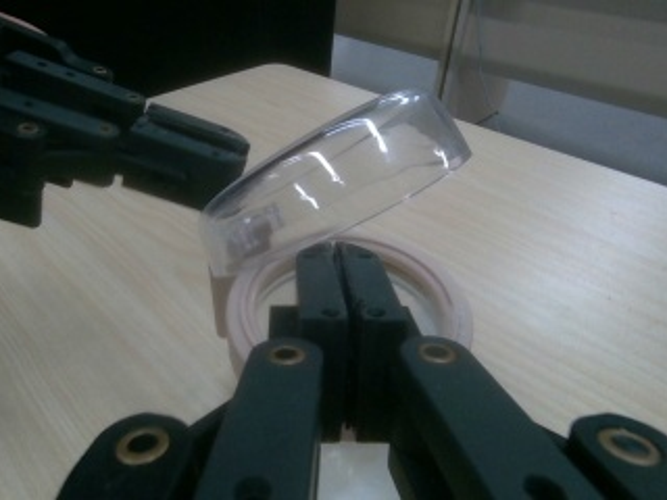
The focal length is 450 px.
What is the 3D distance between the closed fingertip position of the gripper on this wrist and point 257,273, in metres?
0.045

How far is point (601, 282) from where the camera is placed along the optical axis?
12.04 inches

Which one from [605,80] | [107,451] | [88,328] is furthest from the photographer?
[605,80]

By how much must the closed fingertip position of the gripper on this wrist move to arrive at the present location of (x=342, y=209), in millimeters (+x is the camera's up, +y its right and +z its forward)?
(18, 4, -8)

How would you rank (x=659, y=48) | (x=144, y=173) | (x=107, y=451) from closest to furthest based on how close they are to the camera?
(x=107, y=451) → (x=144, y=173) → (x=659, y=48)

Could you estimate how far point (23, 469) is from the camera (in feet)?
0.601

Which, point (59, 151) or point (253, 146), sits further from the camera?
point (253, 146)

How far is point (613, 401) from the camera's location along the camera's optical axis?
237mm

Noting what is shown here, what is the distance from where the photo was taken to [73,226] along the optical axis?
31.6 centimetres

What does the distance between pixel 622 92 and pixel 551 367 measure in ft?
4.797

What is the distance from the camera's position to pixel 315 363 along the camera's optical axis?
0.227 feet

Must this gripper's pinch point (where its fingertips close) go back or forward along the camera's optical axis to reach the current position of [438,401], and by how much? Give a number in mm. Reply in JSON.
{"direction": "back", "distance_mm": 51}

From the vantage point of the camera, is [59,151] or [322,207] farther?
[59,151]

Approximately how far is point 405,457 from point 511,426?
0.021 metres

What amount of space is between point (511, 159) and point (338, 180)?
374mm

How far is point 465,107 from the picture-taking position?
1.801 meters

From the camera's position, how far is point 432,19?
1.610m

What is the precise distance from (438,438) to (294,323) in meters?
0.036

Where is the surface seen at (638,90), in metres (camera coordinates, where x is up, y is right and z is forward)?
(0.457, 0.869, 1.379)

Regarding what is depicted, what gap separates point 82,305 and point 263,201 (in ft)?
0.655

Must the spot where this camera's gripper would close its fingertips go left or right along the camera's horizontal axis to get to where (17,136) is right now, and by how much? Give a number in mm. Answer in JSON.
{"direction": "left", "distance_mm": 87}

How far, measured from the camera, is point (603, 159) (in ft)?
5.785

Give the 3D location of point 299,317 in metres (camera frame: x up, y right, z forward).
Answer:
(-0.012, -0.006, 0.078)

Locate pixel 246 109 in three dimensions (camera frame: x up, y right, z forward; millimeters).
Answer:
(156, -96, 493)

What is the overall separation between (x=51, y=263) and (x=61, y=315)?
0.053 meters

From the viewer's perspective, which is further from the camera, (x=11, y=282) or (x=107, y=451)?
(x=11, y=282)

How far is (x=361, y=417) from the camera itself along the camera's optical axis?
0.079 metres
